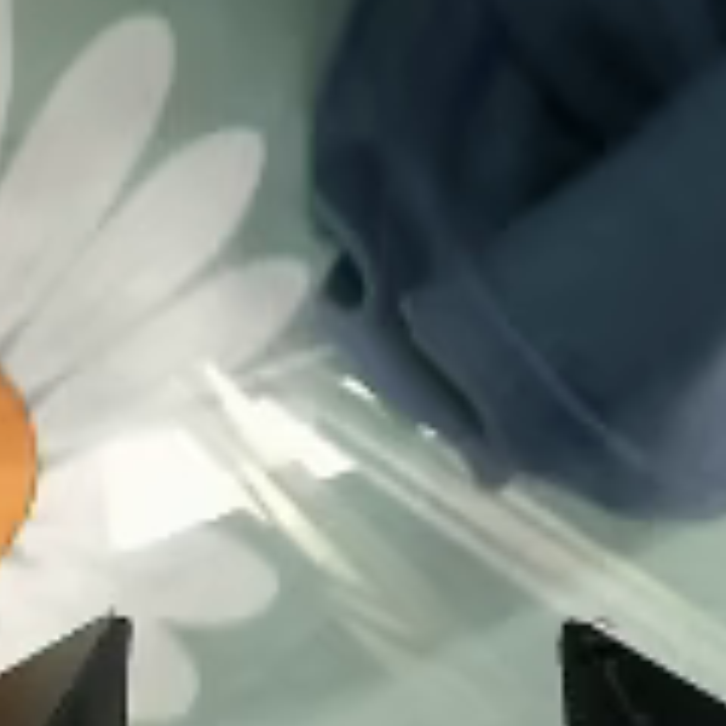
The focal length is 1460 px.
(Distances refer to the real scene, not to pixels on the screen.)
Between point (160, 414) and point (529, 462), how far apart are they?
0.066 metres

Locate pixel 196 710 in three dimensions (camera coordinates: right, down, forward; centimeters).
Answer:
(-2.5, 5.2, 21.7)

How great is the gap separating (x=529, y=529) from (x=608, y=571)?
26mm

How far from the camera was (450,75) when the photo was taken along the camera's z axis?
7.91 inches

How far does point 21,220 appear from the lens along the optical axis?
0.173 m

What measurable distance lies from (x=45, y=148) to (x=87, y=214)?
10mm

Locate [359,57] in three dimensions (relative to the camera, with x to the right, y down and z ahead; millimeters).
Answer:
(0, -40, 191)

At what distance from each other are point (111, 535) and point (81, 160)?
0.052m

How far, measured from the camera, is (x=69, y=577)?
19.4 cm

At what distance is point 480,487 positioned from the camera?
0.236 m

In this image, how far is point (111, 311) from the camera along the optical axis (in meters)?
0.184

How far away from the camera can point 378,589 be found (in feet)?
0.756

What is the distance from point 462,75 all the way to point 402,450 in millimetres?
57

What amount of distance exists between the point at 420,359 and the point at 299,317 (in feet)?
0.078

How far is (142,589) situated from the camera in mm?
202

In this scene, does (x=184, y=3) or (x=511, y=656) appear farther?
(x=511, y=656)

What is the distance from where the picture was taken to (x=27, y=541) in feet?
0.617

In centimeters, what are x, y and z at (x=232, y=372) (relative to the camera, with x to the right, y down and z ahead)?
(-1.8, 0.1, 19.8)

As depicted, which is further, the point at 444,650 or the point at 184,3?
the point at 444,650

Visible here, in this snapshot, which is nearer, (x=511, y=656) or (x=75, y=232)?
(x=75, y=232)

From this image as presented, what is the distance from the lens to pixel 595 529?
258 millimetres
